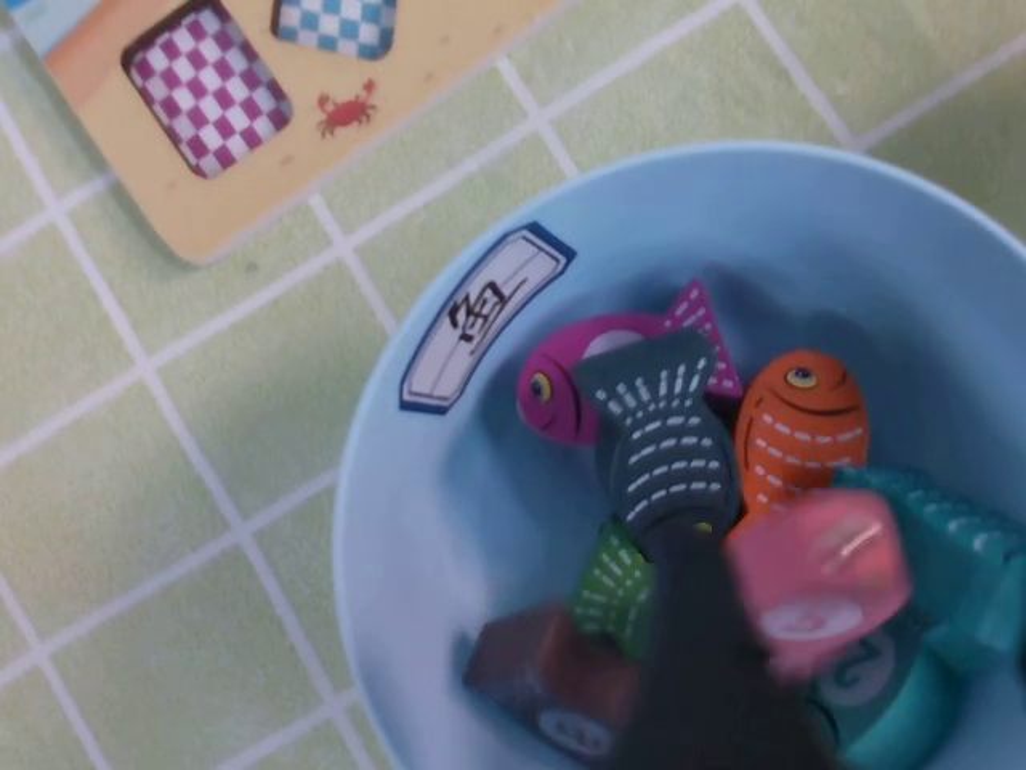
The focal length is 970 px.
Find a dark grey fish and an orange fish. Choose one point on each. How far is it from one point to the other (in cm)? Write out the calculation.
Dark grey fish: at (666, 441), depth ≈ 16.8 cm
Orange fish: at (802, 424), depth ≈ 17.2 cm
Offset in the image plane ≈ 2.5 cm
Depth offset = 17.2 - 16.8 = 0.4 cm
Straight-line distance = √(offset in the image plane² + depth offset²) = √(2.5² + 0.4²) = 2.5 cm
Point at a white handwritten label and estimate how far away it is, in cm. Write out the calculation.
Location: (483, 315)
Opposite edges: (402, 409), (548, 232)
Apparent size = √((548 - 402)² + (409 - 232)²) = 229 px
Actual size ≈ 3.8 cm
Distance from the camera = focal length · actual size / apparent size = 970 · 3.8 / 229 = 16.1 cm
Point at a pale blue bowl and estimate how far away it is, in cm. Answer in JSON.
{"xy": [483, 531], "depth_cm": 19.0}
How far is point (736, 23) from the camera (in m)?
0.199
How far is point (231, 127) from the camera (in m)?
0.206
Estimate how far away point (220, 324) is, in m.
0.204
